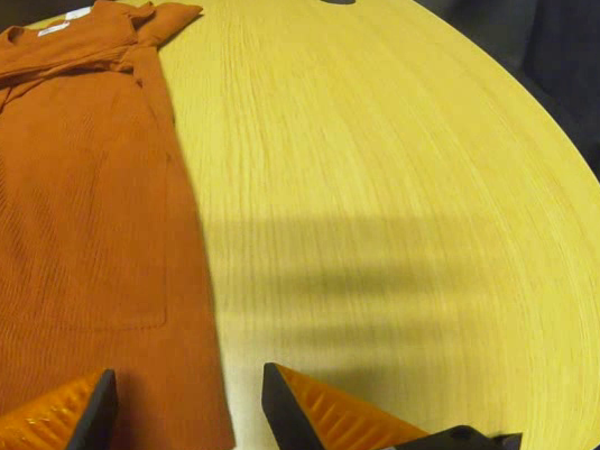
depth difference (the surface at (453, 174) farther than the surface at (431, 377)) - 80 mm
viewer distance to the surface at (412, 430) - 96 mm
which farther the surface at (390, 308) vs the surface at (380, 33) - the surface at (380, 33)
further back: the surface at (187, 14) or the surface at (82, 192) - the surface at (187, 14)
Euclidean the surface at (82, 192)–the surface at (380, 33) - 385 mm
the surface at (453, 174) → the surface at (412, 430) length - 194 mm
